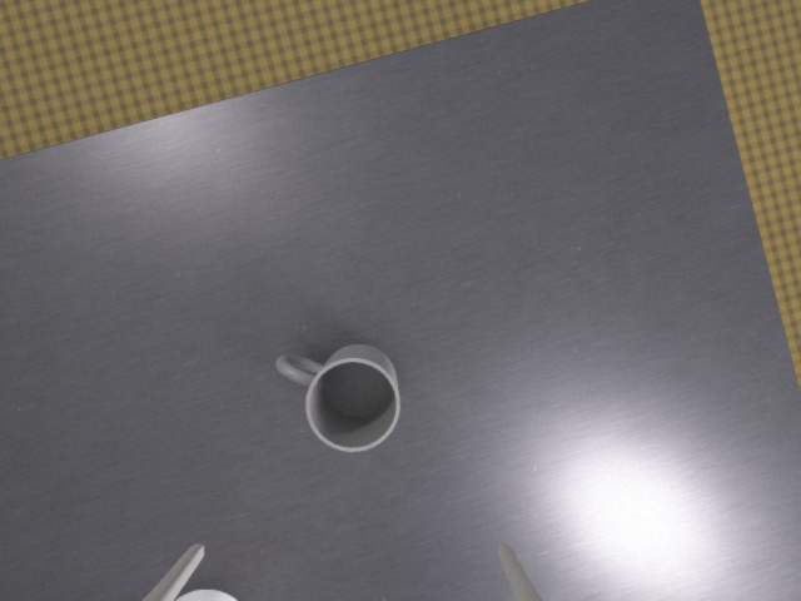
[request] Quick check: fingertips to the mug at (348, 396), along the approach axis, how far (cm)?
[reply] Close to 32.1 centimetres.
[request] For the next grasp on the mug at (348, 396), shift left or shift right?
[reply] Looks like left.
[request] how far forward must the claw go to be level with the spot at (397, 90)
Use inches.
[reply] Roughly 13.0 inches.
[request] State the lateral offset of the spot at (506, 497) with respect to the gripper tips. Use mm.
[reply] Just about 123 millimetres right.
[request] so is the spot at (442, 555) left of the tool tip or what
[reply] No
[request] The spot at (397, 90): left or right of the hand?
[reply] Right, that's it.
